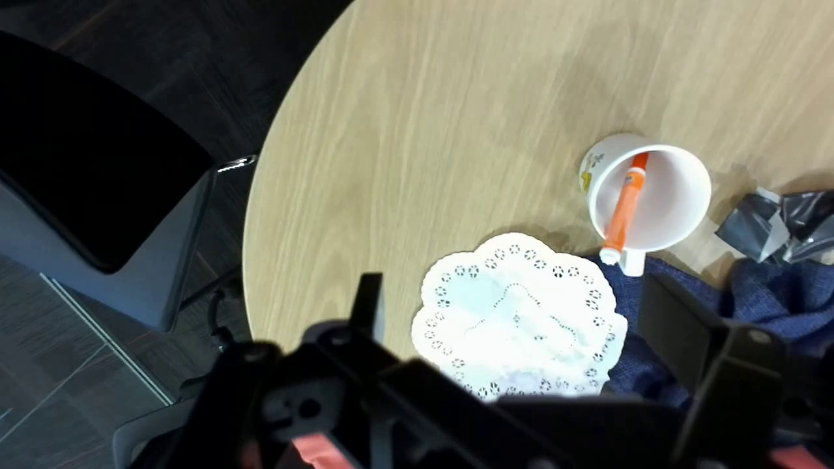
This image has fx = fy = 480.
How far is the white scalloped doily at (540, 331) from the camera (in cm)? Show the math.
True span ≈ 22.8 cm
Edges: (422, 283), (615, 362)
Span in pixels = √((615 - 422)² + (362 - 283)²) = 209 px
Distance from the camera = focal length · true span / span in pixels = 480 · 22.8 / 209 = 52.4 cm
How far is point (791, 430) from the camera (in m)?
0.114
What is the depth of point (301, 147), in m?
0.488
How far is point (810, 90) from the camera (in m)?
0.435
